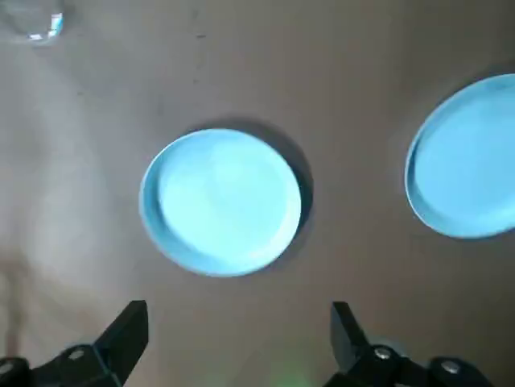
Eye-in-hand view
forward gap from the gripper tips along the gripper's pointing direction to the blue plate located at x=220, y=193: 21.9 cm
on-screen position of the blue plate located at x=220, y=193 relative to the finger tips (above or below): above
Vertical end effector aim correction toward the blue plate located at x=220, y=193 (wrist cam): up
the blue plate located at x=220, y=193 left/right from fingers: left: 3.7 cm
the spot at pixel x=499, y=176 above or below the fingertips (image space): above
